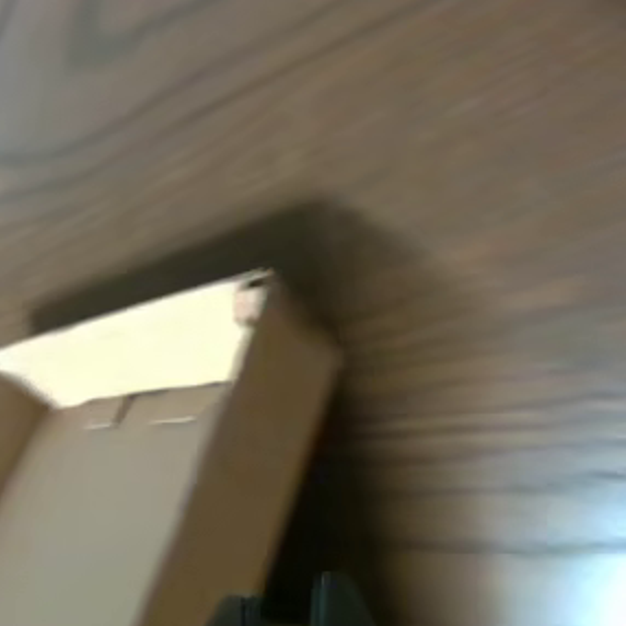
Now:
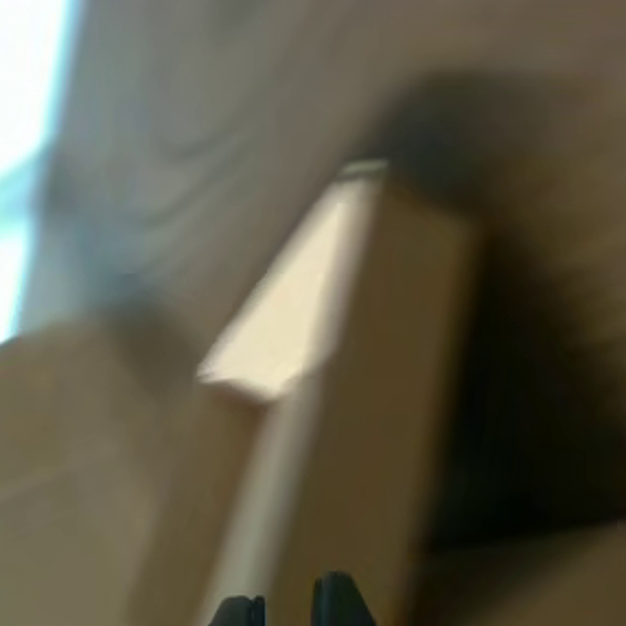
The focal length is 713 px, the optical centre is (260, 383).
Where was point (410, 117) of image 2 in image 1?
[247, 215]
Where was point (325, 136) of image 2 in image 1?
[160, 199]
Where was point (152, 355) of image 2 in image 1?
out of view
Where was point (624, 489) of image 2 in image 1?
[365, 580]
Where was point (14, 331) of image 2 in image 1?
out of view
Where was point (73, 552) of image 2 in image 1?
out of view
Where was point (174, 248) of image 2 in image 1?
out of view
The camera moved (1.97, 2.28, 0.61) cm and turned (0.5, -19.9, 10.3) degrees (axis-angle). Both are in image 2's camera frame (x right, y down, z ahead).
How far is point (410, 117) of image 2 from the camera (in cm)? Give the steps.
In image 1: (247, 215)
Lens distortion: small
Without the rotation = (247, 215) rotated by (-0.5, 19.9, -10.3) degrees = (470, 196)
Parallax in y = 196 - 117 = 79 px
Pixels from centre = 196 - 383 = -187 px
Depth = (focal length × move down - pixels from centre × move ahead) / parallax = (713 × 2.28 - (-187) × 0.61) / 79 = (1625.64 - (-114.07)) / 79 = 1739.71 / 79 = 22.0 cm
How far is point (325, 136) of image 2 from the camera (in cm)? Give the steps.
In image 1: (160, 199)
Lens distortion: small
Without the rotation = (160, 199) rotated by (-0.5, 19.9, -10.3) degrees = (378, 203)
Parallax in y = 203 - 136 = 67 px
Pixels from centre = 203 - 383 = -180 px
Depth = (focal length × move down - pixels from centre × move ahead) / parallax = (713 × 2.28 - (-180) × 0.61) / 67 = (1625.64 - (-109.8)) / 67 = 1735.44 / 67 = 25.9 cm
